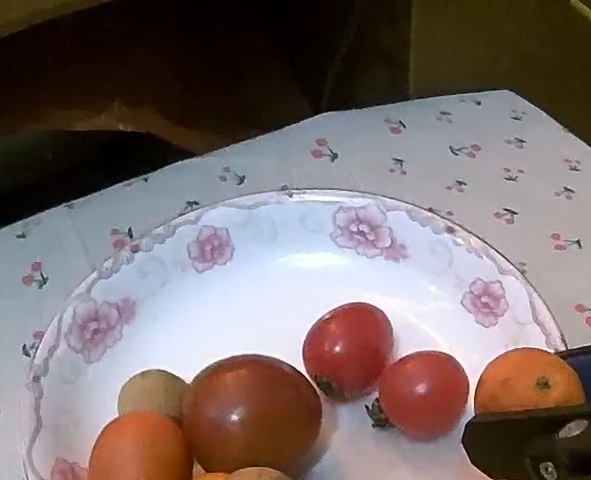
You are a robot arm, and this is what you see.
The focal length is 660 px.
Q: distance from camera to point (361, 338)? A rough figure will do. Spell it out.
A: twenty-two centimetres
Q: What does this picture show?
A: A white plate with pink flowers holds tomatoes and other small round produce on a table with a cherry-patterned cloth, and part of a dark gripper shows at the right edge.
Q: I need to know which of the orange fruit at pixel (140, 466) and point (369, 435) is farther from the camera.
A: point (369, 435)
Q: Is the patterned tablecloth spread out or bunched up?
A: Spread out flat
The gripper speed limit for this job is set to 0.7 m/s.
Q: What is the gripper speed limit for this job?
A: The gripper speed limit is 0.7 m/s.
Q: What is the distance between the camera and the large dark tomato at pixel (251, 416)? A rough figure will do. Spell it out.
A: eighteen centimetres
